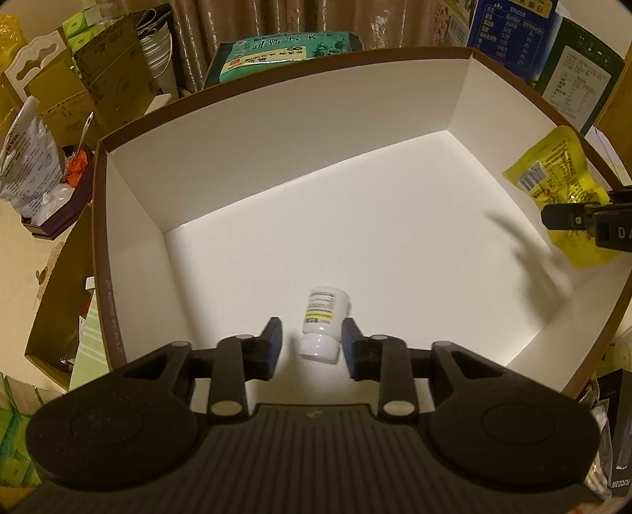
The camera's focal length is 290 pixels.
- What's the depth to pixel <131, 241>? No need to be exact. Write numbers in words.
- Sixteen centimetres.
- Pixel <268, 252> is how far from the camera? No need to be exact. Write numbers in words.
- Twenty-four centimetres.
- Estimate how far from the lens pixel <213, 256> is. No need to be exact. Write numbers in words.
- Twenty-three centimetres.
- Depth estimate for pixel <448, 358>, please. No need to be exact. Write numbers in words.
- Eight centimetres.
